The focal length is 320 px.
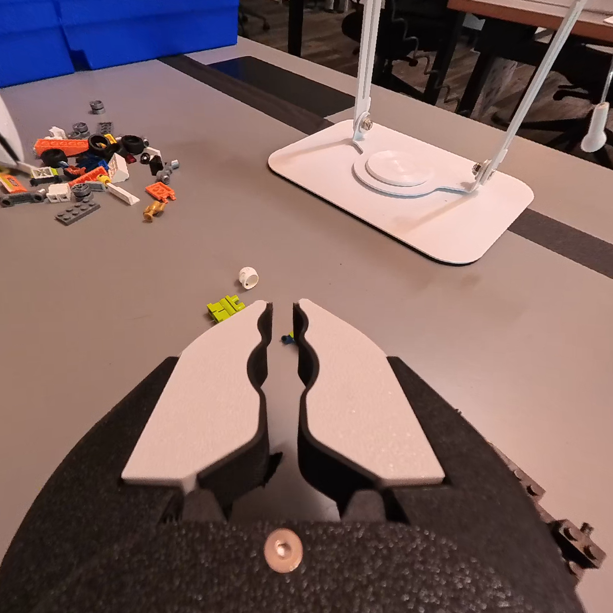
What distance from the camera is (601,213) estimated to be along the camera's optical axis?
32.5 centimetres

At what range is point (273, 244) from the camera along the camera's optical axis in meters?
0.259

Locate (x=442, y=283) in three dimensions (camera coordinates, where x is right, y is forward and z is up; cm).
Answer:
(9.9, 24.6, 1.5)

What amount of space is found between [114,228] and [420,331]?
0.815 feet

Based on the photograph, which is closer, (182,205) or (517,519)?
(517,519)

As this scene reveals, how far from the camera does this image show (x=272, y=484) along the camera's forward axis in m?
0.147

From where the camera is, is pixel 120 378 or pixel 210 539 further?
pixel 120 378

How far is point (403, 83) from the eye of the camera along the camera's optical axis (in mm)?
2227

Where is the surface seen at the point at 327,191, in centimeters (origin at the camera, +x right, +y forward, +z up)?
(1.8, 30.8, 10.5)

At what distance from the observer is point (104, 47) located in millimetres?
473

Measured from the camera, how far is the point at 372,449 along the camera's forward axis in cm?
6.8

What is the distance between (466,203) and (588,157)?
2334mm

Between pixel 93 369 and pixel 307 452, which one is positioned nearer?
pixel 307 452

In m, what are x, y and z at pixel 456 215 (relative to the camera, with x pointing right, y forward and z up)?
(0.129, 0.297, 0.078)

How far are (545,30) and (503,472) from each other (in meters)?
1.906

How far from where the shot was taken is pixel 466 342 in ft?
0.697

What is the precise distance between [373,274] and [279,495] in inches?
6.42

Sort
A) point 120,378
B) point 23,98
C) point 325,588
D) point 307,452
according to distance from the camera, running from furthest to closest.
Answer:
1. point 23,98
2. point 120,378
3. point 307,452
4. point 325,588

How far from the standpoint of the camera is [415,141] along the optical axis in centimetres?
38.5

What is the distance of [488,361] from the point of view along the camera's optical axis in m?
0.205

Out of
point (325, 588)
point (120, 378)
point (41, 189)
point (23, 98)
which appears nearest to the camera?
point (325, 588)

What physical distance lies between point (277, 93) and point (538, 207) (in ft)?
1.182

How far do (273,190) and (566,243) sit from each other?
0.256 meters
